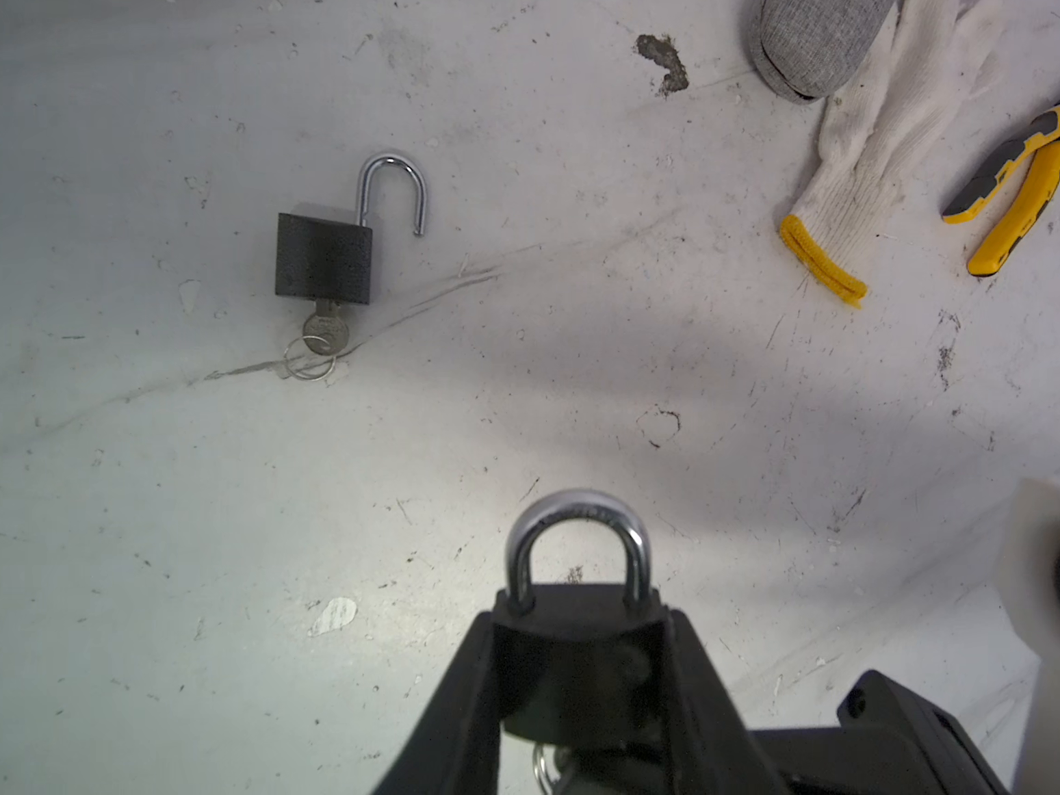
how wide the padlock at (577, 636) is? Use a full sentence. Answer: From the image, the width of the padlock at (577, 636) is estimated at 1.2 inches.
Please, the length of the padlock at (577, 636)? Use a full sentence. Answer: The longest side of the padlock at (577, 636) is approximately 1.8 inches.
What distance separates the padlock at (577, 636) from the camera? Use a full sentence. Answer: The picture puts the padlock at (577, 636) at a depth of 3.2 inches.
